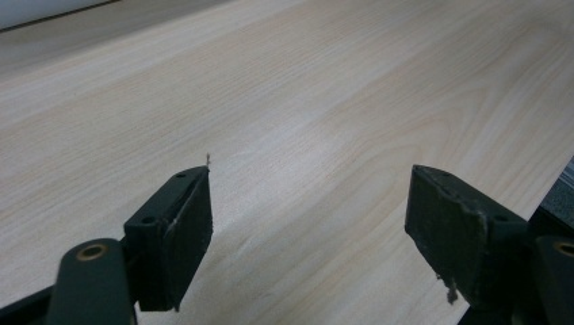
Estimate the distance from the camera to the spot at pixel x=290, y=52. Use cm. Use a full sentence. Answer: Seen from the camera, the spot at pixel x=290, y=52 lies at a depth of 18.3 cm.
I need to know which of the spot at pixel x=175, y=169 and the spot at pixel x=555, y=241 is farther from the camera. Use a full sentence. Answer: From the camera's viewpoint, the farther of the spot at pixel x=175, y=169 and the spot at pixel x=555, y=241 is the spot at pixel x=175, y=169.
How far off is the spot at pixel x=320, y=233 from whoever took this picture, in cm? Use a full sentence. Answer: The depth of the spot at pixel x=320, y=233 is 13.0 cm.
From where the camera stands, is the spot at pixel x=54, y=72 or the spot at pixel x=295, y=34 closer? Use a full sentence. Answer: For the spot at pixel x=54, y=72 versus the spot at pixel x=295, y=34, closer to the camera is the spot at pixel x=54, y=72.
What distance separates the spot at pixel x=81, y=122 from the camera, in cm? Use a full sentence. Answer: From the lens, the spot at pixel x=81, y=122 is about 13.8 cm away.
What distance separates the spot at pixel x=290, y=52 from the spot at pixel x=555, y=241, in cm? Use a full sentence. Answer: The spot at pixel x=555, y=241 lies at a distance from the spot at pixel x=290, y=52 of about 15.8 cm.
